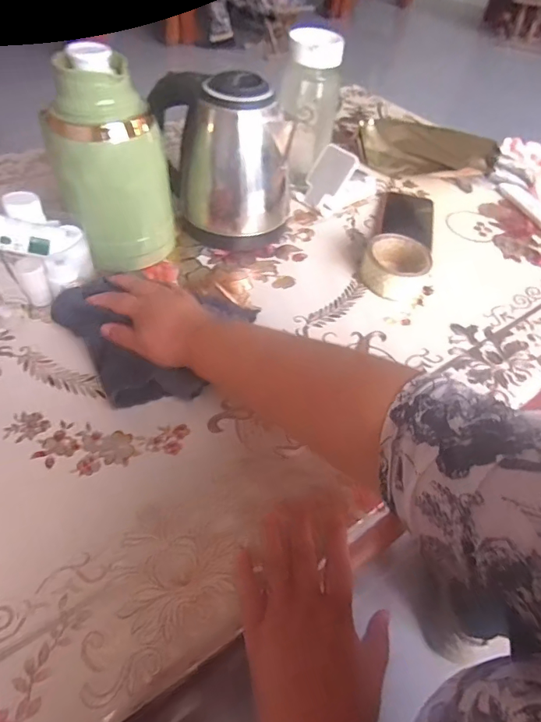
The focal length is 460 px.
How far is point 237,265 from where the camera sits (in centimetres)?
61.3

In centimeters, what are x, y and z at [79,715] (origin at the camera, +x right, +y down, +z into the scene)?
(-12.4, 23.0, 29.6)

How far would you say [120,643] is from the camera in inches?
12.75

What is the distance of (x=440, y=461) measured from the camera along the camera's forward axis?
26.4 cm

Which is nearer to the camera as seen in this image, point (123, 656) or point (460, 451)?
point (460, 451)

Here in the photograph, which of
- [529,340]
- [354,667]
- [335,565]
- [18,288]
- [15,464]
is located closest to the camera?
[354,667]

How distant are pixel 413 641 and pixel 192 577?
660 millimetres

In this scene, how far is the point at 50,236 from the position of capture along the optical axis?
47.3cm

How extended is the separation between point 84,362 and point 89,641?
10.31 inches

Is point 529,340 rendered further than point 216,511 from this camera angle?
Yes

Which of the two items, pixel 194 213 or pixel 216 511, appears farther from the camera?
pixel 194 213

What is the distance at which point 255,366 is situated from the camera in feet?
1.374

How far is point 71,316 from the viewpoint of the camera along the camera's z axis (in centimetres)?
48.6

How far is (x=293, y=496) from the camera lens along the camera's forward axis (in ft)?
1.306

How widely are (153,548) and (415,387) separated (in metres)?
0.243

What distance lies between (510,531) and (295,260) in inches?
18.73

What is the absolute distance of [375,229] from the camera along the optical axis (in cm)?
69.6

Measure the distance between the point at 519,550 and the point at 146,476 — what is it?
302 millimetres

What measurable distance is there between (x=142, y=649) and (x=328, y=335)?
1.179 ft

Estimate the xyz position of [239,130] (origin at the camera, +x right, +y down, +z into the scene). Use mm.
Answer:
(-38, -281, 555)

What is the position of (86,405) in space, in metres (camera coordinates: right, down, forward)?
(-0.182, 0.044, 0.451)

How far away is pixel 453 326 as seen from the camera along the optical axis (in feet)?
1.886

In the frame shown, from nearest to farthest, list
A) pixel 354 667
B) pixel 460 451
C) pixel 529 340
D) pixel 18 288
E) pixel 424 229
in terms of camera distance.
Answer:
pixel 460 451
pixel 354 667
pixel 18 288
pixel 529 340
pixel 424 229
